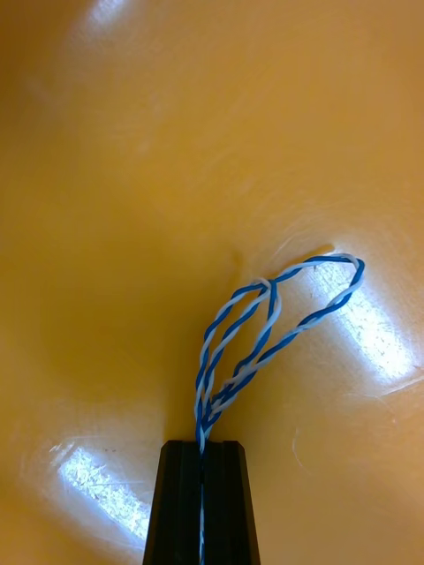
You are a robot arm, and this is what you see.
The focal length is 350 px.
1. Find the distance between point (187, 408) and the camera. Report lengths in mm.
Approximately 101 millimeters
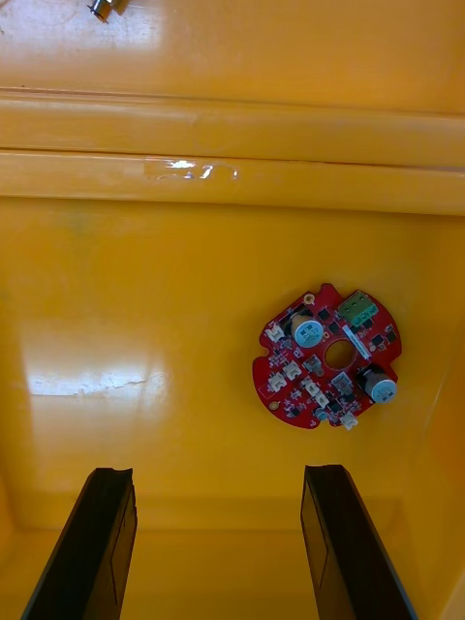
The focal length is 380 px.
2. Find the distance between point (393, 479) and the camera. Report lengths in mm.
Approximately 281 millimeters
